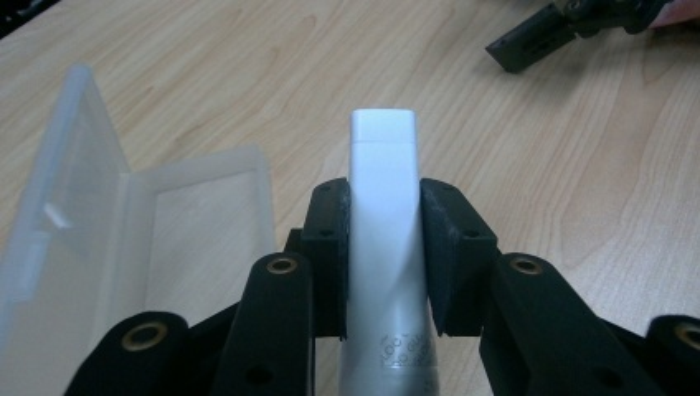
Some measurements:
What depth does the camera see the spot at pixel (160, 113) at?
The depth is 24.0 centimetres.
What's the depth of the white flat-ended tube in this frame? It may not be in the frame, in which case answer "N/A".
Looks like 9.7 centimetres.
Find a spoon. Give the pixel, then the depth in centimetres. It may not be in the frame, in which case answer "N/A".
N/A
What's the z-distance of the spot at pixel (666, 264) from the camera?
I'd say 15.1 centimetres.
